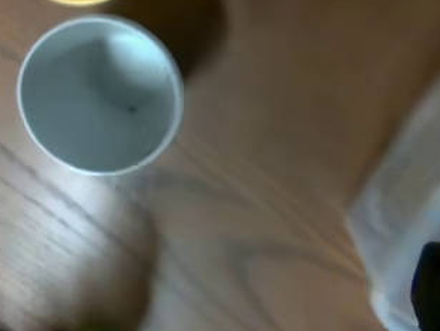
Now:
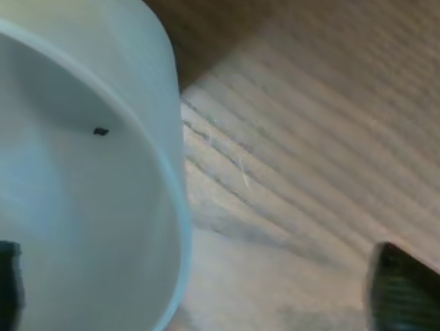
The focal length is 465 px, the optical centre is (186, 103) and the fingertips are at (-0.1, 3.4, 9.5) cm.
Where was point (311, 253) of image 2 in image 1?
[236, 198]
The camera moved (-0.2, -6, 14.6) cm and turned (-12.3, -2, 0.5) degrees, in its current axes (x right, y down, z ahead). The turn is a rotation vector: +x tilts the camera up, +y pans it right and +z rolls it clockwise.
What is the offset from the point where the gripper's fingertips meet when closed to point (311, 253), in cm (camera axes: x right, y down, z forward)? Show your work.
In image 1: (236, 198)
Lens distortion: small
Corrected for the turn = (236, 198) rotated by (12.3, 2, -0.5) degrees = (252, 97)
Parallax in y = 97 - 253 = -156 px
Pixels from centre = 97 - 103 = -6 px
Depth = (focal length · move down - pixels from centre · move ahead) / parallax = (465 · (-6) - (-6) · 14.6) / (-156) = (-2790 - (-87.6)) / (-156) = -2702.4 / (-156) = 17.3 cm
Right of the camera = (x - centre x) · depth / focal length = (311 - 186) · 17.3 / 465 = 4.7 cm
Down from the camera = (y - centre y) · depth / focal length = (253 - 103) · 17.3 / 465 = 5.6 cm
From the fingertips = (right, down, depth) - fingertips = (4.7, 5.6, 17.3) - (-0.1, 3.4, 9.5) = (4.8, 2.2, 7.8) cm
Between the fingers? no
